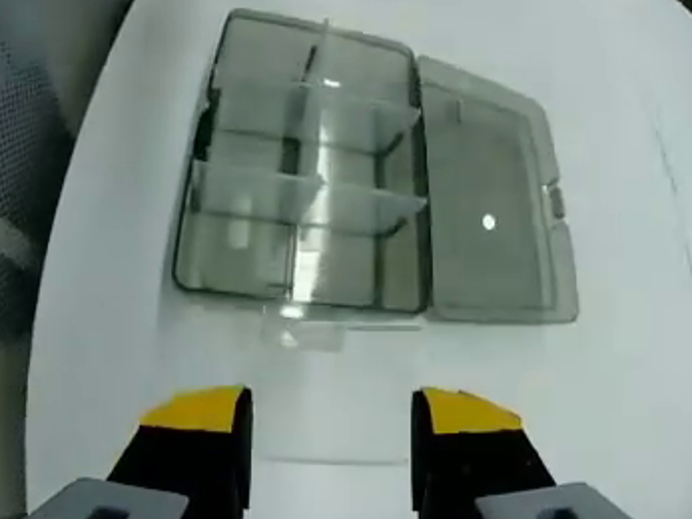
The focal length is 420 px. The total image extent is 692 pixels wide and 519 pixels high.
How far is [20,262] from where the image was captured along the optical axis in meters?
0.204

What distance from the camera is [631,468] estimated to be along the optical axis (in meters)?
0.261

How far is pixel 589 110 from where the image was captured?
0.354m

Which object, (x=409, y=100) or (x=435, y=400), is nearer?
(x=435, y=400)

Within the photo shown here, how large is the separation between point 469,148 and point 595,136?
0.193 m

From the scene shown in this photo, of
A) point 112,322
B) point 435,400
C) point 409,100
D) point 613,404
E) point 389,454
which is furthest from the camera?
point 613,404

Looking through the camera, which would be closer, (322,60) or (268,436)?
(268,436)

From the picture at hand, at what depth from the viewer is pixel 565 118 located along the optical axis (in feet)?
1.101

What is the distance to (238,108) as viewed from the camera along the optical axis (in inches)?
8.51

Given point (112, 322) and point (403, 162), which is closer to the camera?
point (112, 322)

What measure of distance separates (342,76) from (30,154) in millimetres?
216

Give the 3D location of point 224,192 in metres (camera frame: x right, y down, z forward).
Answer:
(-0.059, -0.032, 0.198)

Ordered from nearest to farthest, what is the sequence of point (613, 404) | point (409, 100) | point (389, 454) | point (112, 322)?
1. point (112, 322)
2. point (389, 454)
3. point (409, 100)
4. point (613, 404)

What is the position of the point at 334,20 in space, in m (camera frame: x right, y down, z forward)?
(-0.008, -0.179, 0.283)

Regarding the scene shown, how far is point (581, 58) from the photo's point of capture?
38.1cm

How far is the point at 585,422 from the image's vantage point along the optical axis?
10.15 inches

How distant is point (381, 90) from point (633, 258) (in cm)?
26.8

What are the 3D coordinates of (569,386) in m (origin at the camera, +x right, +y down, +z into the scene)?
(0.157, 0.094, 0.261)

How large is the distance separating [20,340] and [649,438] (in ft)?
1.534

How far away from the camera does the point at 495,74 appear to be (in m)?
0.320

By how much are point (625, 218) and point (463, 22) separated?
0.234m

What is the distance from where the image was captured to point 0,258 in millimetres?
190

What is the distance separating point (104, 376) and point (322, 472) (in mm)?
120
